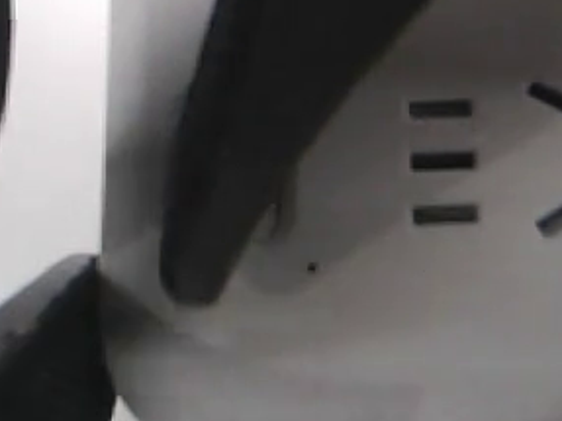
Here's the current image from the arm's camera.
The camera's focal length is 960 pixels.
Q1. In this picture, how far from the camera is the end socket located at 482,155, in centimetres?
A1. 11.3 cm

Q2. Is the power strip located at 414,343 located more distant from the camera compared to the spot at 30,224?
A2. No

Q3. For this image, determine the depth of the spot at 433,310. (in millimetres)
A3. 111 mm

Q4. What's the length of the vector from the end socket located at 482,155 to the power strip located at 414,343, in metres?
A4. 0.023 m

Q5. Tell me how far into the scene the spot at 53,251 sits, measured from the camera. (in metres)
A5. 0.147 m

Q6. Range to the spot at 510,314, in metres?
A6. 0.109 m

